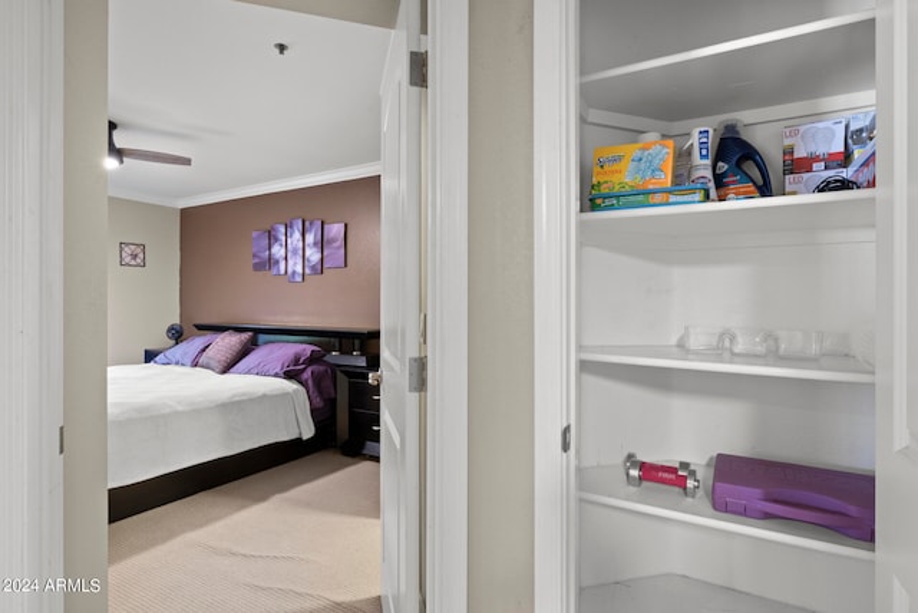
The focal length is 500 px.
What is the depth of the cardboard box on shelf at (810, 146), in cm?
115.6
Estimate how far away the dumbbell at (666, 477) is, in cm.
129.5
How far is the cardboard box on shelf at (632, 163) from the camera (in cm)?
121.3
